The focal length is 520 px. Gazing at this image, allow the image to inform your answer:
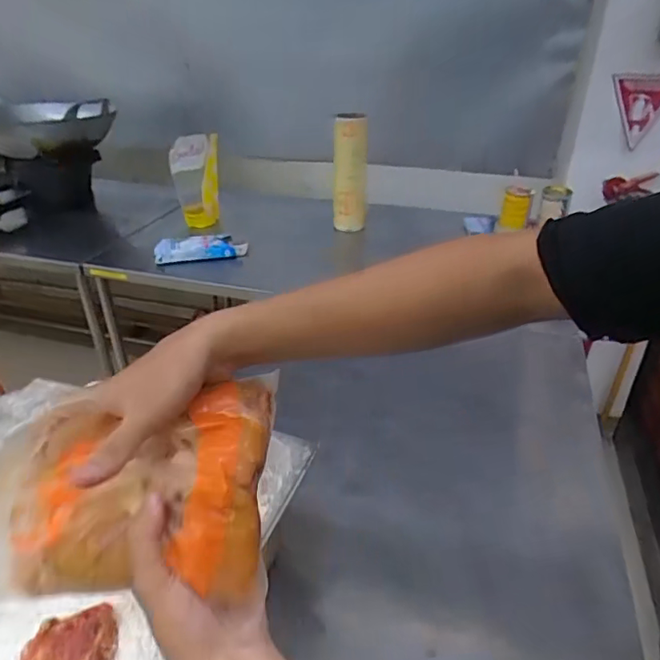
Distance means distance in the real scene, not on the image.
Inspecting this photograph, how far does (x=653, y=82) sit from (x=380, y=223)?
2.665 ft

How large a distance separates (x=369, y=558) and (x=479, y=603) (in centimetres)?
15.1

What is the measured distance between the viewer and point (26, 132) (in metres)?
1.51

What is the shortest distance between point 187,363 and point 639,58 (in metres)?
1.67

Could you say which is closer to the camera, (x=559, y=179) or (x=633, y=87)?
(x=633, y=87)

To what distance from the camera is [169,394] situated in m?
0.35

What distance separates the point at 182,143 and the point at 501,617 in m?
1.33

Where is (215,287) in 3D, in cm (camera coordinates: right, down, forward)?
(-28.7, -10.5, 129.2)

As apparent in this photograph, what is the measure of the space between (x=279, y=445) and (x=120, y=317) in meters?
2.38

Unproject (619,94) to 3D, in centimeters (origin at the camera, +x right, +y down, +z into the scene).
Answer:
(77.5, -63.1, 138.3)

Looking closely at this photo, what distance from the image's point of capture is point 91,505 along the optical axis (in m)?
0.34

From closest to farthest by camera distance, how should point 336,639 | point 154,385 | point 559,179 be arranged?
point 154,385 → point 336,639 → point 559,179

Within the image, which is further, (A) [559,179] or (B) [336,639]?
(A) [559,179]

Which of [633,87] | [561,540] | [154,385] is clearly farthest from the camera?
[633,87]

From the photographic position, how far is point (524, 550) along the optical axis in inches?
27.71

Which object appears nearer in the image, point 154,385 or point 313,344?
point 154,385

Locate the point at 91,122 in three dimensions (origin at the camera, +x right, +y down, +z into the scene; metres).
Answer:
(-0.723, -0.628, 1.568)

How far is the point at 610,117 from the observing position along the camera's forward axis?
141.9 cm

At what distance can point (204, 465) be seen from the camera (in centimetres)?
34.4

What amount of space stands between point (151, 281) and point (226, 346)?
1.06m

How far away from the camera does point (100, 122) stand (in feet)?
5.16

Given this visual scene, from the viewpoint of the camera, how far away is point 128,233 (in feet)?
6.21

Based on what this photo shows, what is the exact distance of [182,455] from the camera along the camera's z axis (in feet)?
1.20
